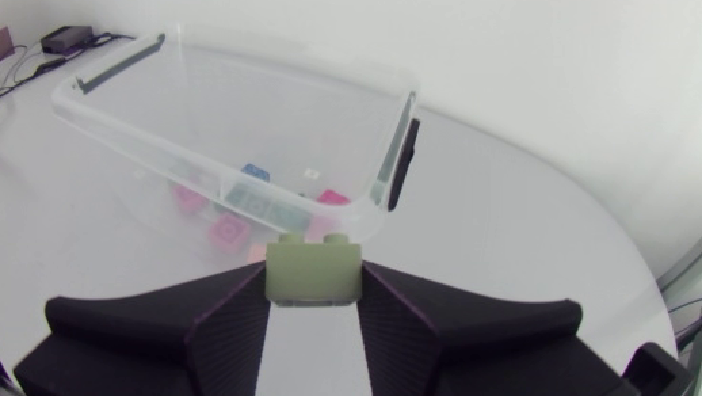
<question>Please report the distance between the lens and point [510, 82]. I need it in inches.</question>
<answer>18.8 in from the camera.</answer>
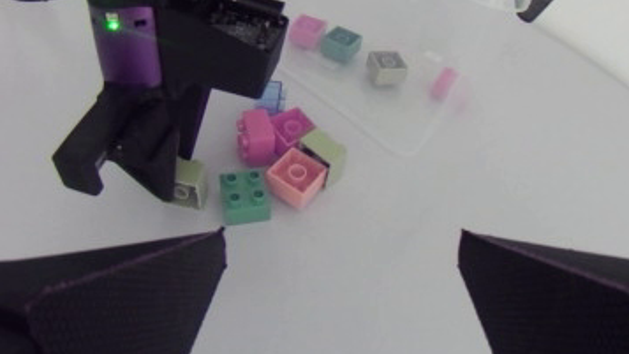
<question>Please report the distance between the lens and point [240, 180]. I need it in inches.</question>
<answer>10.8 in from the camera.</answer>
